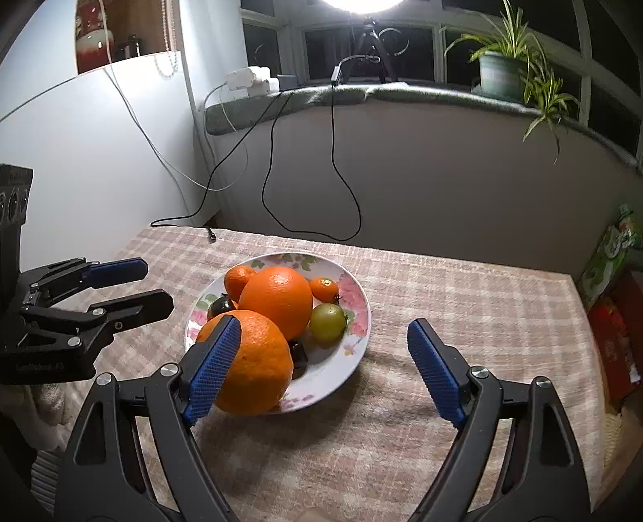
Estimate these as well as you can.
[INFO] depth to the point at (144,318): 12 cm
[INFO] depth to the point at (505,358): 18 cm
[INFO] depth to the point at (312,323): 21 cm
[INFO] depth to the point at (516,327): 20 cm
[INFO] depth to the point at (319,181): 57 cm
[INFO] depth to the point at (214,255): 35 cm
